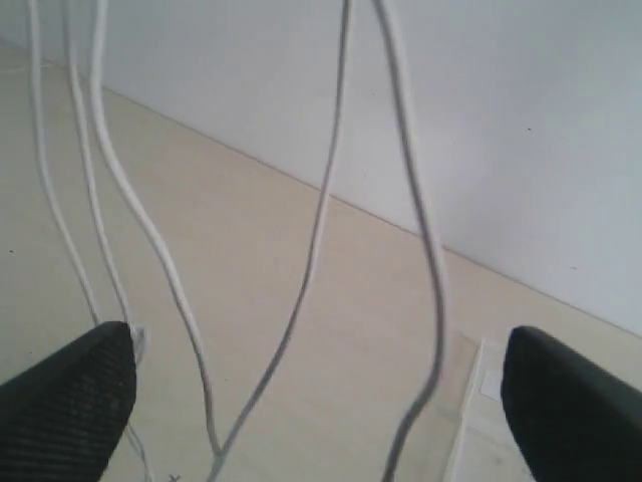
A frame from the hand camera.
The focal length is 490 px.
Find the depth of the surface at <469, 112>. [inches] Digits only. 20.0
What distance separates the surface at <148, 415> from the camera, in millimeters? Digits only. 358
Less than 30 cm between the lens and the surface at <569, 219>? nope
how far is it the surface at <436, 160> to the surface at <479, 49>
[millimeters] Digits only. 123
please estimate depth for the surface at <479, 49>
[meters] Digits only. 0.478
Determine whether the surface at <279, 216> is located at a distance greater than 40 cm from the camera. yep
